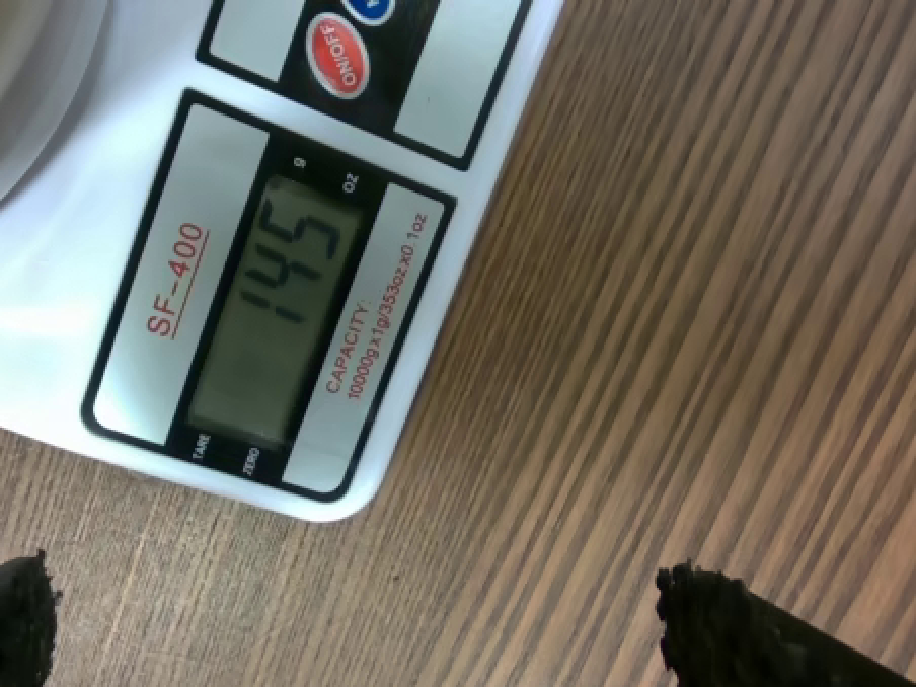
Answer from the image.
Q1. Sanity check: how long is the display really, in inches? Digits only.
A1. 2.0

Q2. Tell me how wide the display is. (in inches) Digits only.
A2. 0.8

